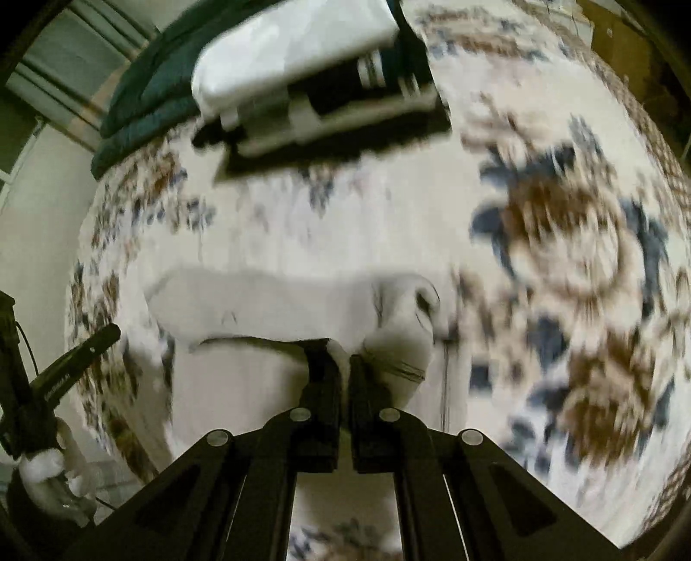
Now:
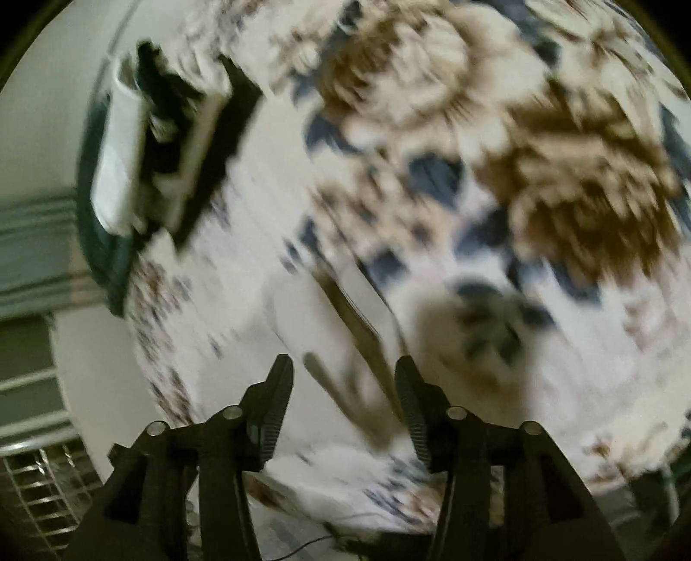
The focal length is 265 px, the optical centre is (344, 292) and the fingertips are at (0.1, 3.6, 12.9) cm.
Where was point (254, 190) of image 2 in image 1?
[384, 206]
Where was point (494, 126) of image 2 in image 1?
[596, 335]
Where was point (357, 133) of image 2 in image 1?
[520, 260]
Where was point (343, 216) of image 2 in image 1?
[469, 313]
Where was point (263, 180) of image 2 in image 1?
[403, 210]
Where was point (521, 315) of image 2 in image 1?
[536, 458]
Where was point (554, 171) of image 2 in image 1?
[604, 384]
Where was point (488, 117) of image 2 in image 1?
[597, 326]
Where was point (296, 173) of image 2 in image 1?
[448, 240]
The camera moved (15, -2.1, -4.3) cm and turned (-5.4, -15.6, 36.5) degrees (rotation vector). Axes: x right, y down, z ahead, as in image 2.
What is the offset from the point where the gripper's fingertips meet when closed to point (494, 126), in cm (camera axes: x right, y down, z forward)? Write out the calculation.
Same point in image 1: (596, 335)
Lens distortion: too large to triangulate
Depth ≈ 13.6 cm
Right of the camera ≈ 10.5 cm
Down from the camera ≈ -11.6 cm
From the fingertips = (right, down, depth) - fingertips = (10.5, -11.6, 13.6) - (0.1, 3.6, 12.9) = (10.4, -15.2, 0.7) cm
Between the fingers? no
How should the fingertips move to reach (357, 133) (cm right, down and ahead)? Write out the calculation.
Same point in image 1: (520, 260)
Lens distortion: too large to triangulate
Depth ≈ 20.2 cm
Right of the camera ≈ 1.2 cm
Down from the camera ≈ -13.9 cm
From the fingertips = (right, down, depth) - fingertips = (1.2, -13.9, 20.2) - (0.1, 3.6, 12.9) = (1.1, -17.5, 7.3) cm
Between the fingers? no
